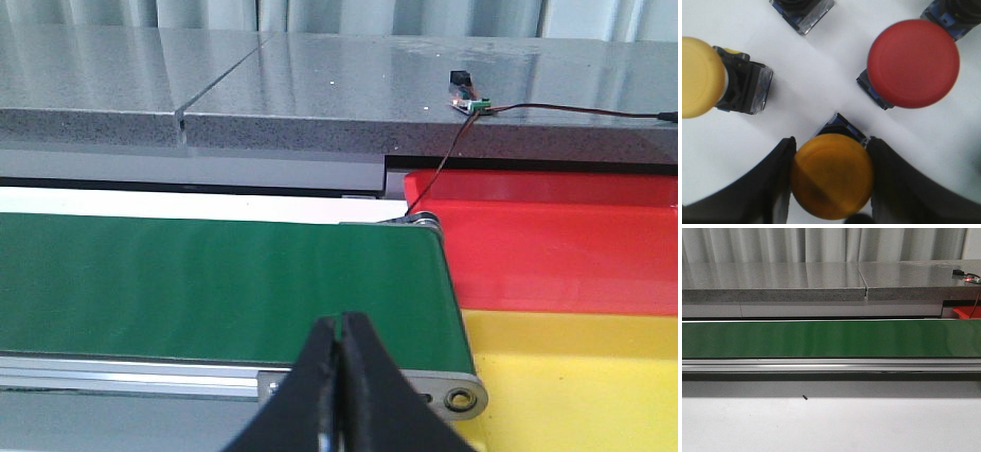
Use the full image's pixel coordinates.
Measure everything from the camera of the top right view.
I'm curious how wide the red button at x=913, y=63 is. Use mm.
38
